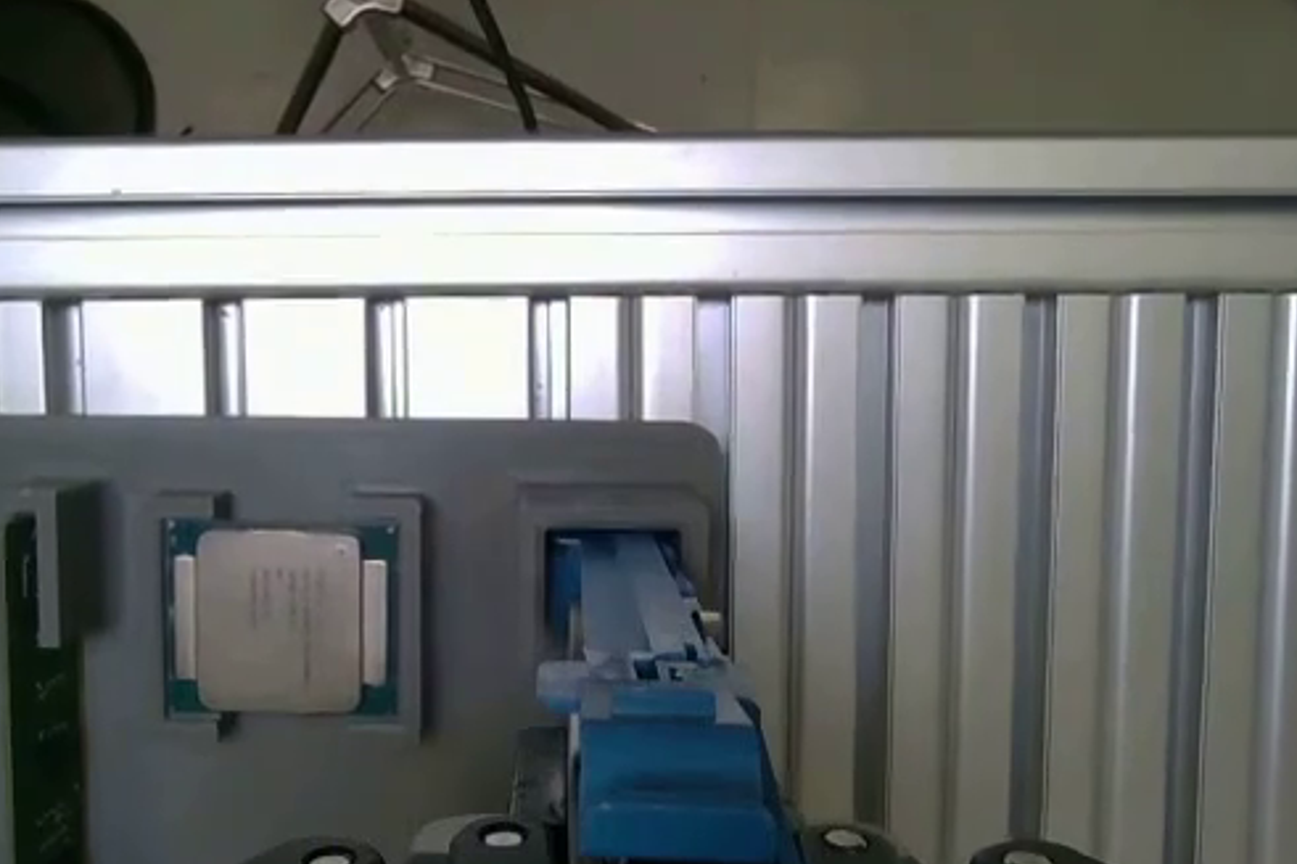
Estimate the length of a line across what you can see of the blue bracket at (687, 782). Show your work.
True size ≈ 2.2 cm
Edge pixels: (574, 799), (770, 770)
Size in pixels = √((770 − 574)² + (799 − 770)²) = 198 px
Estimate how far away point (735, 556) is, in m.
0.255
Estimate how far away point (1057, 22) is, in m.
1.048
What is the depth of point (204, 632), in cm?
23.6
